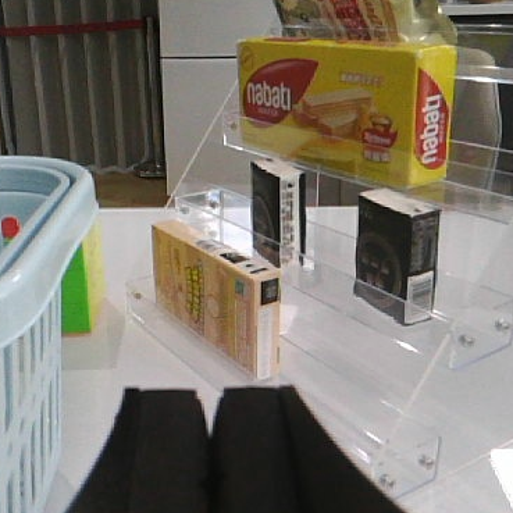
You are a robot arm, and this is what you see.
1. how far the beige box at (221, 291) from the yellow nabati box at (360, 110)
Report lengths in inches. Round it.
6 inches
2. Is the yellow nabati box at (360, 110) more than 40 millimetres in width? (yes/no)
yes
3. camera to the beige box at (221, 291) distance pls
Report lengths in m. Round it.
0.51 metres
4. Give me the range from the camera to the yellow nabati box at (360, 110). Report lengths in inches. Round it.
19 inches
